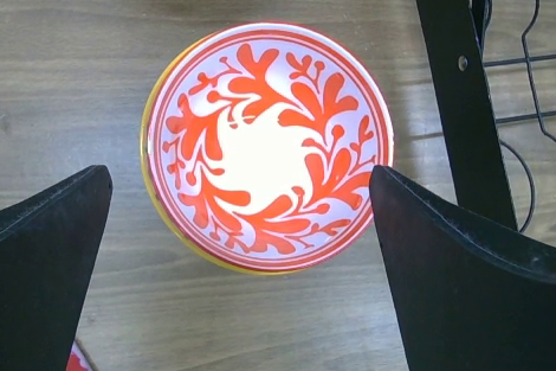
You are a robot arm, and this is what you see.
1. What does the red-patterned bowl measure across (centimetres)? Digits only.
11.9
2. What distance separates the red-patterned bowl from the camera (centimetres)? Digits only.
25.7
